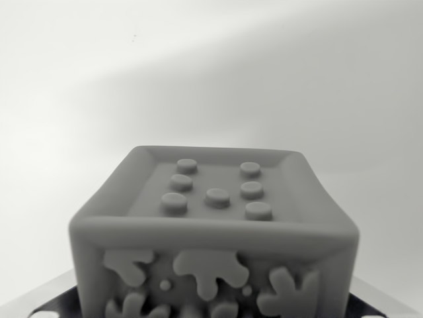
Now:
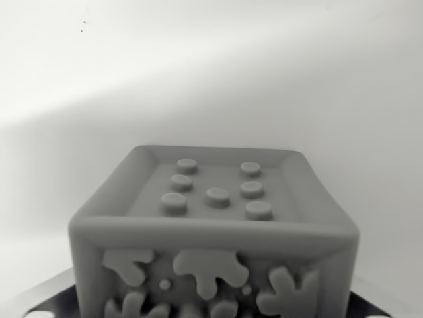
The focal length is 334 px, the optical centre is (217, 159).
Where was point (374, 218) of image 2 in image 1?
[316, 160]
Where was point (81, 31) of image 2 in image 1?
[133, 41]
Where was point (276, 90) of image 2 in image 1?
[252, 77]
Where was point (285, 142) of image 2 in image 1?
[258, 110]
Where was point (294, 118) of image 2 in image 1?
[263, 94]
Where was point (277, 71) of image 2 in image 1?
[252, 65]
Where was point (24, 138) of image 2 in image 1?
[95, 107]
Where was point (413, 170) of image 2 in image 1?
[339, 128]
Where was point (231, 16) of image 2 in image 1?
[224, 32]
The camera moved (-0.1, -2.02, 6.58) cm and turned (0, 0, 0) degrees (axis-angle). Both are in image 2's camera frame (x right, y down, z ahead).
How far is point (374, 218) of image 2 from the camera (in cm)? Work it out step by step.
In image 1: (316, 160)
Lens distortion: small
With the camera's turn undone = (316, 160) rotated by (0, 0, 0) degrees = (316, 160)
Parallax in x = 316 - 374 = -58 px
Pixels from centre = 316 - 217 = 99 px
Depth = (focal length · move right - pixels from centre · move ahead) / parallax = (334 · (-0.1) - 99 · 6.58) / (-58) = (-33.4 - 651.42) / (-58) = -684.82 / (-58) = 11.8 cm
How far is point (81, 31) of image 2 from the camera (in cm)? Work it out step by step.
In image 1: (133, 41)
Lens distortion: small
With the camera's turn undone = (133, 41) rotated by (0, 0, 0) degrees = (133, 41)
Parallax in x = 133 - 81 = 52 px
Pixels from centre = 133 - 217 = -84 px
Depth = (focal length · move right - pixels from centre · move ahead) / parallax = (334 · (-0.1) - (-84) · 6.58) / 52 = (-33.4 - (-552.72)) / 52 = 519.32 / 52 = 10.0 cm
